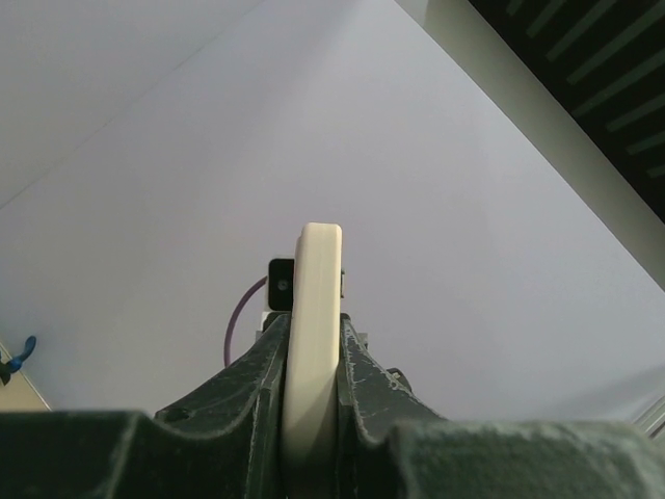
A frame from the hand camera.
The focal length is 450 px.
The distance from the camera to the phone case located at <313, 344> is 11.1 centimetres.
